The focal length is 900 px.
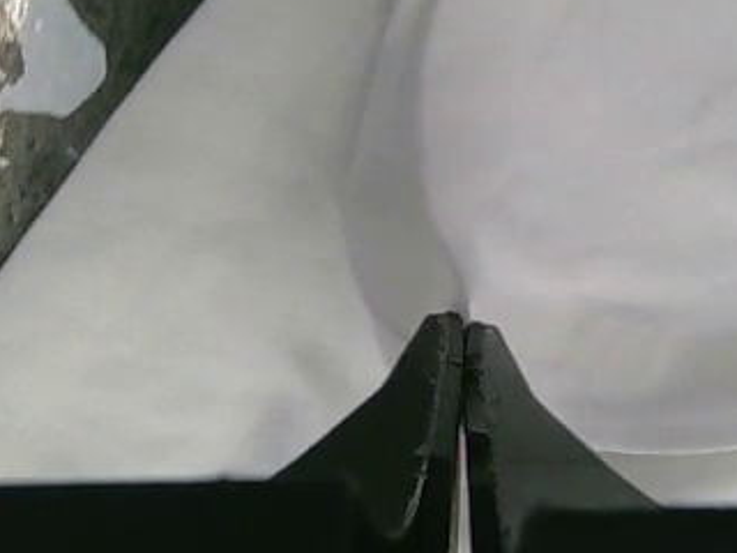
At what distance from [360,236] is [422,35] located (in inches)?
1.58

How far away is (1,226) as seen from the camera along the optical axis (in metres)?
0.163

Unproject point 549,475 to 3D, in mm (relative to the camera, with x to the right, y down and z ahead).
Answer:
(17, 18, 83)

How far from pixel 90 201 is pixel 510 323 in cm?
8.2

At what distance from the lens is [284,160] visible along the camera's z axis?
16.2 centimetres

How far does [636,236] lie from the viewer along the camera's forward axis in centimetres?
17.5

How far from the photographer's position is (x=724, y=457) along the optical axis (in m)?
0.206

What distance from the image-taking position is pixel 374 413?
0.103m

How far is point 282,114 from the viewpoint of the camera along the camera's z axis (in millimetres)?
157

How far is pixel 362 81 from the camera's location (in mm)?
156

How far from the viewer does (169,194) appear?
163 mm

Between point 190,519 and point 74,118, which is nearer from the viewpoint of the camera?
point 190,519

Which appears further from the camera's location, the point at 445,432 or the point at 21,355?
the point at 21,355

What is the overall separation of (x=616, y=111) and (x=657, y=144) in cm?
1.1

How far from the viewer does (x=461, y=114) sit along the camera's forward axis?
0.160 meters

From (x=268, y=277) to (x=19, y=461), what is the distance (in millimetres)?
62

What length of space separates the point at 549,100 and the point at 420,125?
0.079 ft

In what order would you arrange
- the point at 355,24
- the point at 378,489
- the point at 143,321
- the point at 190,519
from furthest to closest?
the point at 143,321, the point at 355,24, the point at 378,489, the point at 190,519

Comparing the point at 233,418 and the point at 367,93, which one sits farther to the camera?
the point at 233,418

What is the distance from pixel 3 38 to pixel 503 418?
0.335 feet

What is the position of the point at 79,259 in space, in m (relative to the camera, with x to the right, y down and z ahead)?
(-0.051, -0.003, 0.167)

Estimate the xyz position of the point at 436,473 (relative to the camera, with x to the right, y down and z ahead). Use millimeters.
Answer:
(7, 18, 86)

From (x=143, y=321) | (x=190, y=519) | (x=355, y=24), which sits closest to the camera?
(x=190, y=519)
